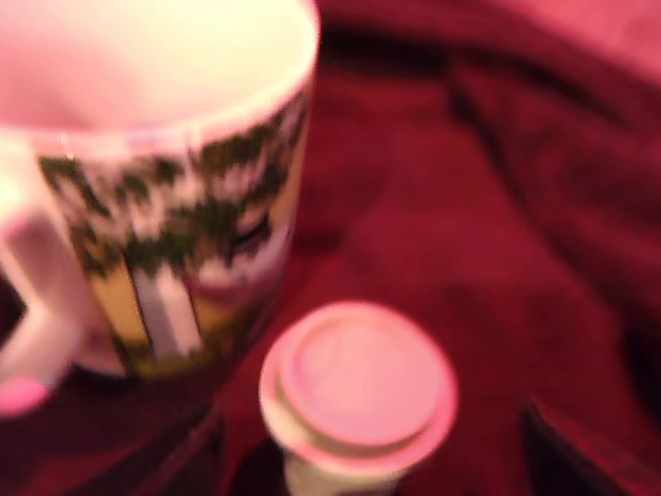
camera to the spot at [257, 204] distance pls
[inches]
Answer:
~5.3 in
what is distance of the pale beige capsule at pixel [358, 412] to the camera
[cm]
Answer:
~11.5 cm
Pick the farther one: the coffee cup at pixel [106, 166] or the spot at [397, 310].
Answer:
the spot at [397, 310]
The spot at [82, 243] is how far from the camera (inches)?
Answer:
~4.8 in
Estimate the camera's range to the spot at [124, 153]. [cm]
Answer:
~10.8 cm
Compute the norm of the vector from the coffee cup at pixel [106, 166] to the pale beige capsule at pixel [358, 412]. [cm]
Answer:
~6.0 cm
